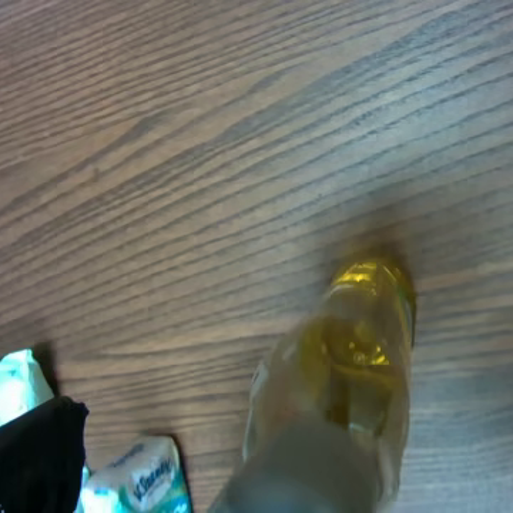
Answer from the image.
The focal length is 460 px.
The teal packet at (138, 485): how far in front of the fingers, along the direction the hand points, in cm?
The teal packet at (138, 485): 9.2 centimetres.
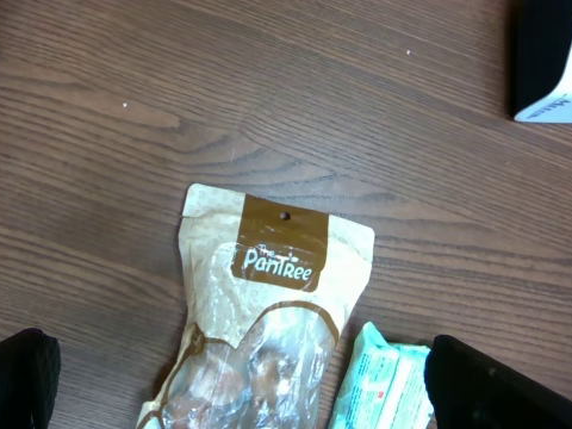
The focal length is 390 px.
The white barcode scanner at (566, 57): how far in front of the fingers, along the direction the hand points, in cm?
The white barcode scanner at (566, 57): 22.4 centimetres.
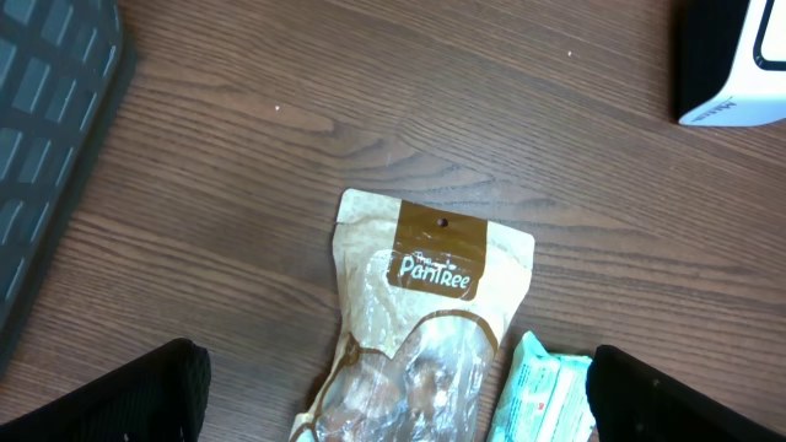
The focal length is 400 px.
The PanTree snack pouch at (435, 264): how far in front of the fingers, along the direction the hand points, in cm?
The PanTree snack pouch at (435, 264): 17.1 centimetres.
